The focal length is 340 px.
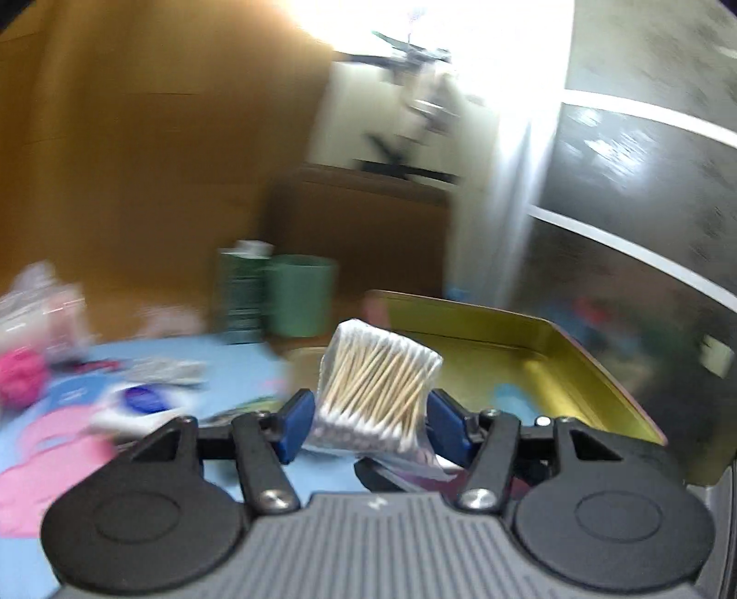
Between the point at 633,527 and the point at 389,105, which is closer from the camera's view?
the point at 633,527

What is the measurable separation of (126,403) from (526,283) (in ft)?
2.411

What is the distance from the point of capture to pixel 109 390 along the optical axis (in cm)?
25.1

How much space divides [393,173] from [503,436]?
0.528 meters

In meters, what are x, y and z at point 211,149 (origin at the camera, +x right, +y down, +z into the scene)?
(-0.213, -0.214, 0.366)

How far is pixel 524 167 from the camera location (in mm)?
650

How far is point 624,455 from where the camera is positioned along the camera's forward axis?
63 mm

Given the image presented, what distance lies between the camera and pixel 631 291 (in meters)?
0.506

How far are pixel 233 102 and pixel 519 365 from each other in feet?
1.812

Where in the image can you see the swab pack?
(378,382)

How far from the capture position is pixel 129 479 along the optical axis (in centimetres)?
5.5

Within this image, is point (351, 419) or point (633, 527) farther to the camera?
point (351, 419)

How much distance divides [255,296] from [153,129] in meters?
0.264

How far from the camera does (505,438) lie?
8.2 cm

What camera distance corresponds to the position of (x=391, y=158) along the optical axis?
525 mm

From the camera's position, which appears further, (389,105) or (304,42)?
(389,105)

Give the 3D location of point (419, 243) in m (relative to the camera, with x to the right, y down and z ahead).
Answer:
(0.074, -0.128, 0.597)

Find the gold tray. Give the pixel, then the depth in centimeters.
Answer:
[593, 363], 41.1 centimeters

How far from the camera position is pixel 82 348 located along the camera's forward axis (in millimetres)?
276
